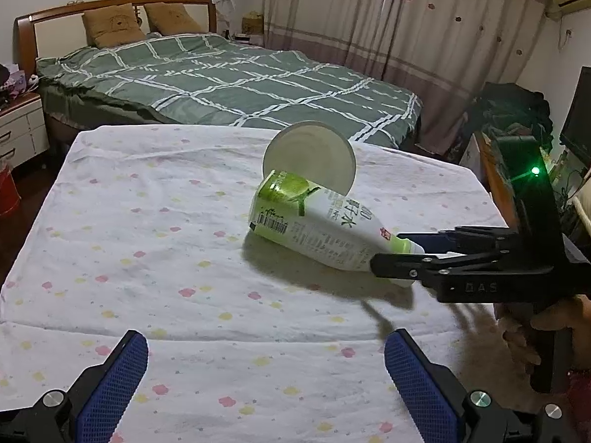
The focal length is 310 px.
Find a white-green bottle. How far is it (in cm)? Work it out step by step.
Position in the image: (296, 213)
Edges: (322, 262), (350, 198)
Size in pixels = √((350 − 322)² + (262 − 198)²) = 70 px
Real size ≈ 5.8 cm
Depth = focal length × real size / size in pixels = 310 × 5.8 / 70 = 25.7 cm
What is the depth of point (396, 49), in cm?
221.6
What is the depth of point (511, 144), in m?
0.133
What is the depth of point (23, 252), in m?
0.221
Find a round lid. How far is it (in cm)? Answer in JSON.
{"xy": [308, 148], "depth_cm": 27.7}
